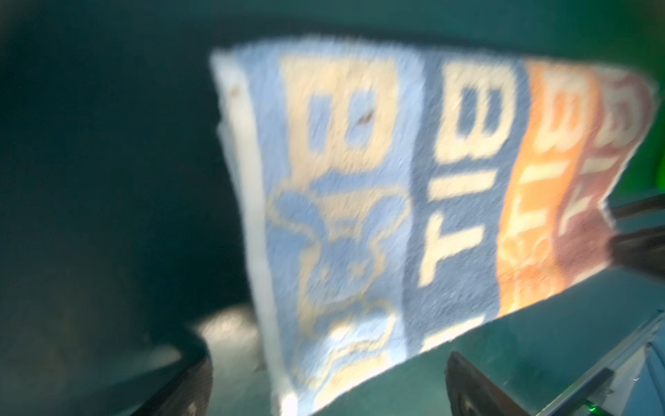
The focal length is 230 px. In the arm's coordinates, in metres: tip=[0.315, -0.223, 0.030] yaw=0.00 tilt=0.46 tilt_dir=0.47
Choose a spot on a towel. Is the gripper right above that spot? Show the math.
Towel: pixel (359, 198)
Where the gripper would land: (318, 333)
Offset right in the image ≈ 0.019 m
Offset up in the image ≈ 0.054 m
Image right, in the arm's axes = (cos(yaw), sin(yaw)) = (cos(0.00), sin(0.00)) = (1.000, 0.000)
Image up, in the arm's axes = (-sin(yaw), cos(yaw)) = (0.000, 1.000)
Move = offset right × image right + offset up × image up = 0.019 × (1.000, 0.000) + 0.054 × (0.000, 1.000) = (0.019, 0.054) m
New position = tip + move = (0.315, -0.223) + (0.019, 0.054) = (0.334, -0.169) m
Distance to move = √(0.019² + 0.054²) = 0.057 m
Lined up (within 0.02 m)? 0.057 ≥ 0.02, so no
